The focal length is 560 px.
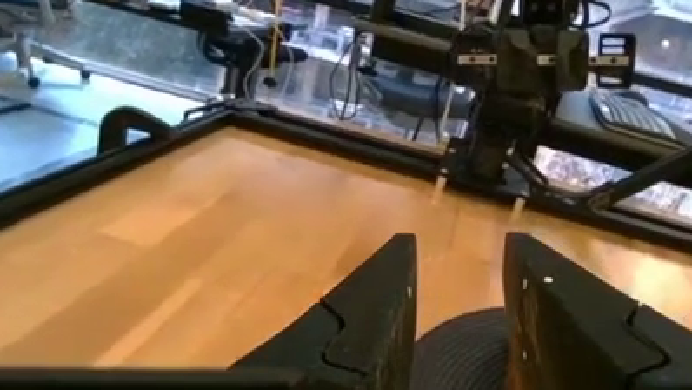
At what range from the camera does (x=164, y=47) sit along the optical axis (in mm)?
3173

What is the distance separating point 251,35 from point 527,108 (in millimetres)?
1499

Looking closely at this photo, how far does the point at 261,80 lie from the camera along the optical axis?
7.839ft

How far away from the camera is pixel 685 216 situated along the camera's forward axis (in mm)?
760

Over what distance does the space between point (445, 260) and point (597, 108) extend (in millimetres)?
747

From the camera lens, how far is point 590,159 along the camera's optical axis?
1003 mm

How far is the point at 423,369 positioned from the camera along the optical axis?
0.39 m

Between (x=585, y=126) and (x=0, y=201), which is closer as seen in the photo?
(x=0, y=201)

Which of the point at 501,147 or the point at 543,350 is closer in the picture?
the point at 543,350

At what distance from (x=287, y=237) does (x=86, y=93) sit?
2.89m

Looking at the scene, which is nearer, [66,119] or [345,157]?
[345,157]

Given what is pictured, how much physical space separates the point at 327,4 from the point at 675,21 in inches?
70.17

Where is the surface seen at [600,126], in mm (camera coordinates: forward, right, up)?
(1016, 485, 130)

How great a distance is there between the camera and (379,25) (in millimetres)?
1135

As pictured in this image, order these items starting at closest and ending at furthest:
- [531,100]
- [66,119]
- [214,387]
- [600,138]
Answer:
[214,387] < [531,100] < [600,138] < [66,119]

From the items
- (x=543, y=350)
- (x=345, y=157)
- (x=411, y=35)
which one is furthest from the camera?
(x=411, y=35)

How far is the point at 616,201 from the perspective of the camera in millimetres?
716

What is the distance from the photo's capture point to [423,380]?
0.38 m

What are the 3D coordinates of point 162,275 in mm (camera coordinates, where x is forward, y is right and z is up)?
(440, -134, -59)

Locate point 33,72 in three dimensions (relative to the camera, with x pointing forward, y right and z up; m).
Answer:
(3.100, -1.617, 0.647)

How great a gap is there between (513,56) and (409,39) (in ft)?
2.01

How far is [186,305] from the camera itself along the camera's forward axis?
1.354ft

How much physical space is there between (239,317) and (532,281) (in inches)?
13.62
